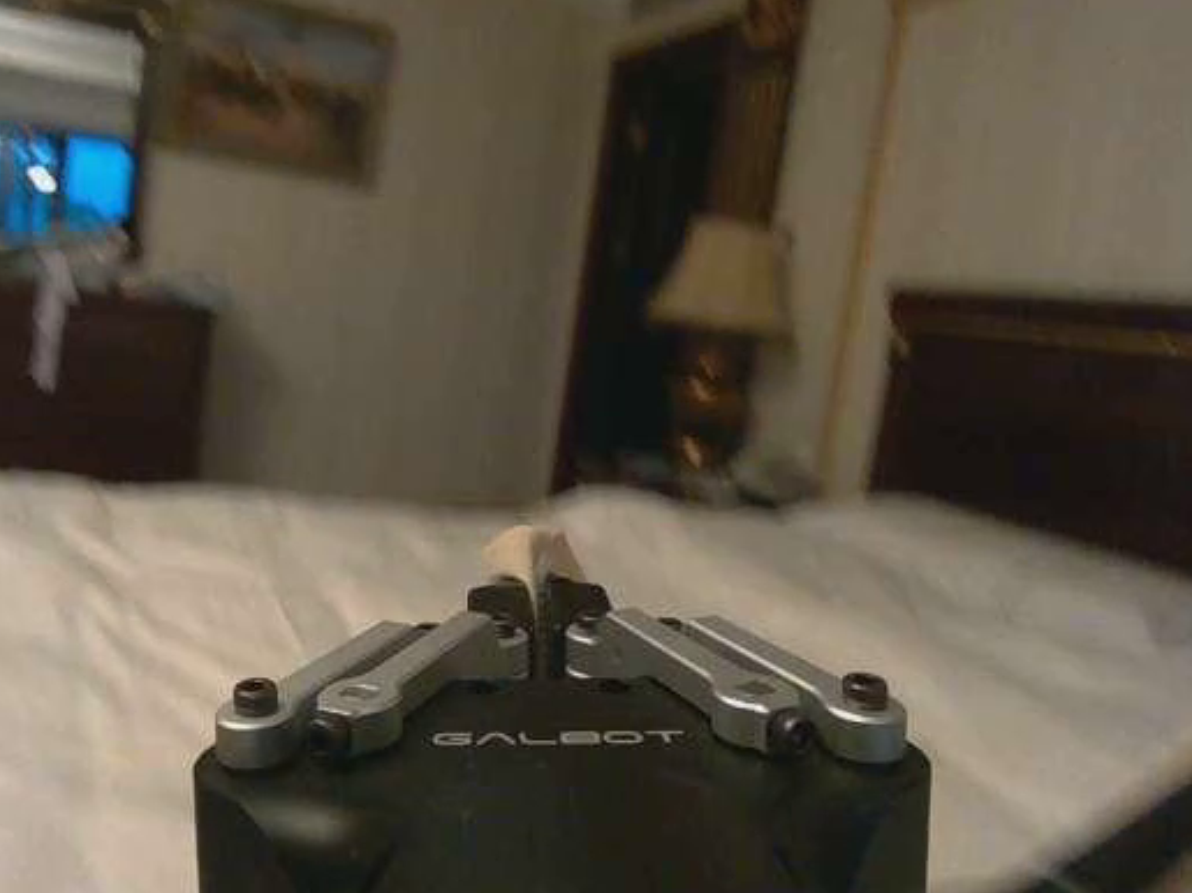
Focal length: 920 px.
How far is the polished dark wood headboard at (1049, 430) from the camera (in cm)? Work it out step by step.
Real span: about 49.9 cm
Edges: (1044, 529), (1056, 300)
Span in the image = sqrt((1056 - 1044)^2 + (529 - 300)^2) = 229 px
Distance = focal length * real span / span in the image = 920 * 49.9 / 229 = 200.5 cm
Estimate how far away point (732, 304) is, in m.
2.595
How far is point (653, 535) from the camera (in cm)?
164.0
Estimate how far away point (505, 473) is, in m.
4.052
